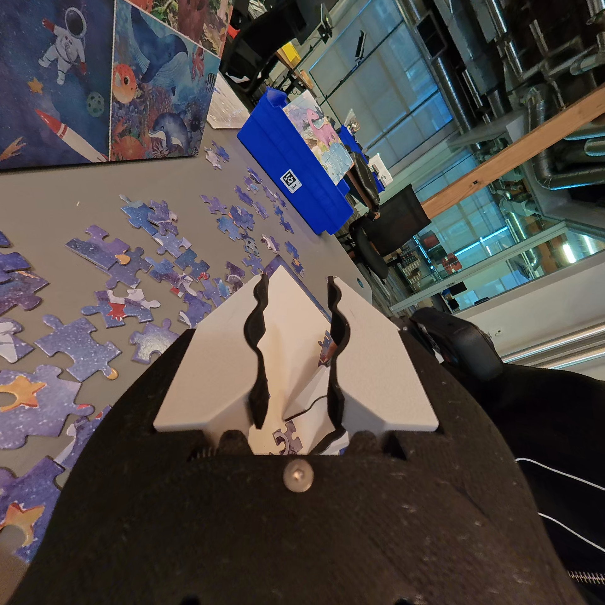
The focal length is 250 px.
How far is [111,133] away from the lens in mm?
214

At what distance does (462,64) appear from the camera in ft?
13.447

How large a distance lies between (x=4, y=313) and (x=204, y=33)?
30.2 cm

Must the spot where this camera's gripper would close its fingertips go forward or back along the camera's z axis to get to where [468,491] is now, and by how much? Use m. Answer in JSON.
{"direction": "back", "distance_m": 0.101}

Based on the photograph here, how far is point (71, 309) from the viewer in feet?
0.508

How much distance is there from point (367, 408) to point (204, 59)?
0.370 meters

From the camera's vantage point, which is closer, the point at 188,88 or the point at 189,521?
the point at 189,521

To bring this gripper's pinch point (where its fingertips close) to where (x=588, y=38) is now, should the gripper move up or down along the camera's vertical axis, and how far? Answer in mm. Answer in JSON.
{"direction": "up", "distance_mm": 2495}

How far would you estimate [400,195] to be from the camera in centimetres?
235.8

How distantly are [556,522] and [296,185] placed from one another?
23.77 inches

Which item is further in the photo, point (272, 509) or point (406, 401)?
point (406, 401)

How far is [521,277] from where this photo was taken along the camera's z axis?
3.972 meters

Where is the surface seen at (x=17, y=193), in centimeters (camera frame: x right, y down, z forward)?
(-18.1, -6.9, 16.1)

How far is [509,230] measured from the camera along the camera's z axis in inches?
195.87

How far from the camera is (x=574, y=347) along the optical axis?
2.441 metres

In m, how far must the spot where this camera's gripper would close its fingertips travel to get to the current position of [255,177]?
0.410

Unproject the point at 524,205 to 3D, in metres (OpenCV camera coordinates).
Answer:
(3.812, -1.664, 4.358)

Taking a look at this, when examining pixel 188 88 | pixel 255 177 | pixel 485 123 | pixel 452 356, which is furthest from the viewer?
pixel 485 123

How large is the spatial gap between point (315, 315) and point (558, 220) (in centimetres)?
461.9

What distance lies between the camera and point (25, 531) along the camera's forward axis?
0.105m

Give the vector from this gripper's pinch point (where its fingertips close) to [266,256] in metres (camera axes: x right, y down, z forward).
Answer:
(-0.053, -0.053, 0.221)

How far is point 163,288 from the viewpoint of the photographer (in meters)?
0.212

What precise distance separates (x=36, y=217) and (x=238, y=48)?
2246 mm

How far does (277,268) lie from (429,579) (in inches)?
14.08

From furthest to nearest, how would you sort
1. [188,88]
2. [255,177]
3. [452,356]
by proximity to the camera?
[255,177] → [188,88] → [452,356]

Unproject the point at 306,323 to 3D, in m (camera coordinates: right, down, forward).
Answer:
(0.006, 0.030, 0.369)

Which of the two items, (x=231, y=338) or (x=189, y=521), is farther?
(x=231, y=338)
